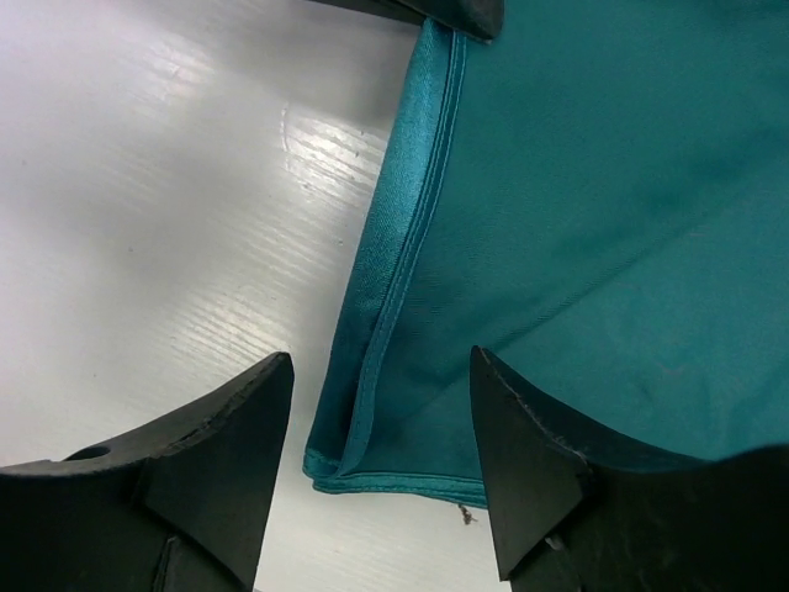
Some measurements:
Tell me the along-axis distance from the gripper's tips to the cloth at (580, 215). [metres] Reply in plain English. 0.071 m in the pointing direction.
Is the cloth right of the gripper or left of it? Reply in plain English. Right, judging by the image.
